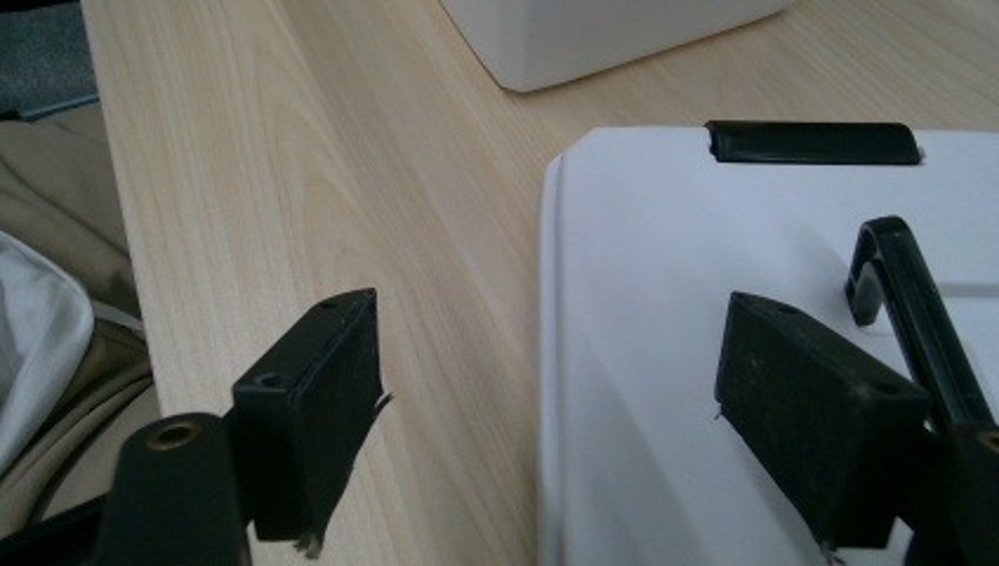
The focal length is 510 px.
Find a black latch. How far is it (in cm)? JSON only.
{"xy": [814, 142], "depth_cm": 17.0}
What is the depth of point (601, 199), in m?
0.16
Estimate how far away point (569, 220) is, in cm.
16.0
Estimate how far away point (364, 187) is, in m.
0.20
